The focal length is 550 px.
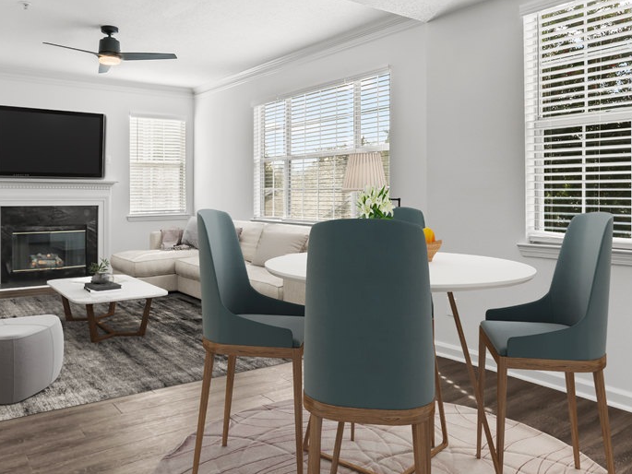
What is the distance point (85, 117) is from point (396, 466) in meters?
6.30

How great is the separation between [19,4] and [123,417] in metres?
3.42

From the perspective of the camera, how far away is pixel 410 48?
4.34 m

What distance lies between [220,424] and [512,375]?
1.90m

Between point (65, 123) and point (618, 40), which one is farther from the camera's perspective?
point (65, 123)

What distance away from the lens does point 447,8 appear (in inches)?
147

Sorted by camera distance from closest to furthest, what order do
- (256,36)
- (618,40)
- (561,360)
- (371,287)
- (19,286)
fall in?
(371,287) < (561,360) < (618,40) < (256,36) < (19,286)

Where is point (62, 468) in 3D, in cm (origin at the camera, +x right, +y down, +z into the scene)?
(-100, 92, 218)

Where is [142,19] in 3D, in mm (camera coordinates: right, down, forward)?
(-1452, -1818, 4674)

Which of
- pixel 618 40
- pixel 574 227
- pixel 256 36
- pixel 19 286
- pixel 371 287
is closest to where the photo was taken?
pixel 371 287

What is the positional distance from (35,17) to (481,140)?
379 centimetres

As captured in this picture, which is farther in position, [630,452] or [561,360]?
[630,452]

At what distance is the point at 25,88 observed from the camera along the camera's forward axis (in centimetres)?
669

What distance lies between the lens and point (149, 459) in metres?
2.27

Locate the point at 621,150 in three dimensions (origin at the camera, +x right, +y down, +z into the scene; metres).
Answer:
(1.66, -0.47, 2.98)

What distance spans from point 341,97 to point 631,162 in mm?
2785

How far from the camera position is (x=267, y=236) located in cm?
541

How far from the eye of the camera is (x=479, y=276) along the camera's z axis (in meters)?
1.85

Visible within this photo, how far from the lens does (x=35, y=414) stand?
2758 mm

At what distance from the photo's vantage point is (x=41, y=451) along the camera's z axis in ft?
7.69

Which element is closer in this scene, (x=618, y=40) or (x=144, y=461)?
(x=144, y=461)

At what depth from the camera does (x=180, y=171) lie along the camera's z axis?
25.8 feet

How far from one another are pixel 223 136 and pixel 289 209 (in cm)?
173
